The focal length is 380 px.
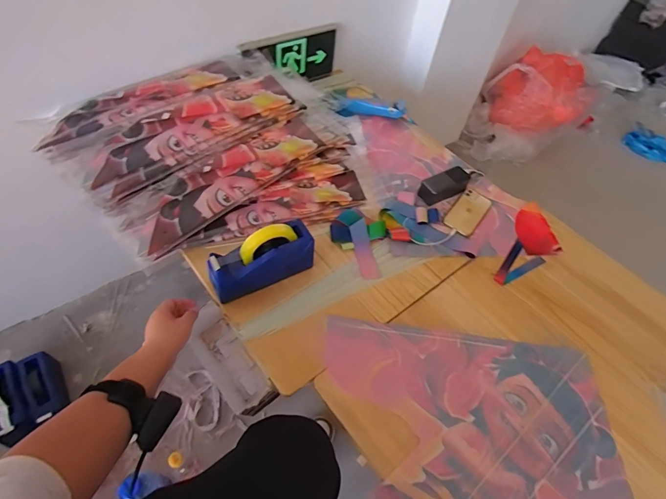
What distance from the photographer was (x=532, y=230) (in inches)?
35.92

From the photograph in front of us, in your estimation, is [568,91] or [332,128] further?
[568,91]

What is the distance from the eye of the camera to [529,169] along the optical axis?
1936 mm

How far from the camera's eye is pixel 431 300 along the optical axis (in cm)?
79.9

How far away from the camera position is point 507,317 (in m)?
0.789

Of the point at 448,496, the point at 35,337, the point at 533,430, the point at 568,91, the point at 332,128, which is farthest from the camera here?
the point at 568,91

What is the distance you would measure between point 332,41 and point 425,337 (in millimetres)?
908

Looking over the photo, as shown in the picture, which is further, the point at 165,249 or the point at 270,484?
the point at 165,249

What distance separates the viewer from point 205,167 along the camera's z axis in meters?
0.812

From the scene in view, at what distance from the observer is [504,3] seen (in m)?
1.423

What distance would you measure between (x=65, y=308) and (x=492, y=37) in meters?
1.823

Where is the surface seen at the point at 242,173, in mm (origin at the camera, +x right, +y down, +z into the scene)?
(-200, -169, 846)

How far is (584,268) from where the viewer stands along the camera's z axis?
89.6cm

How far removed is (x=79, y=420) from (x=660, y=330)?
3.329 feet

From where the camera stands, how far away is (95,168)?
770 millimetres

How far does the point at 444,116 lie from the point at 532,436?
4.697ft

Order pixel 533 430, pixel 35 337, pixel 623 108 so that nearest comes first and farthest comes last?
pixel 533 430 → pixel 35 337 → pixel 623 108

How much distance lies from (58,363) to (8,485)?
34.92 inches

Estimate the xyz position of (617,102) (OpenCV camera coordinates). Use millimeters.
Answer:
(1559, -806, 2099)

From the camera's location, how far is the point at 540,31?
1.938m

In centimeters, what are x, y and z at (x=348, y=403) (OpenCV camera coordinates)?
(2.8, 26.7, 66.6)

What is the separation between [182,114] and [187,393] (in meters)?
0.758

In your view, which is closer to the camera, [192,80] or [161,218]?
[161,218]
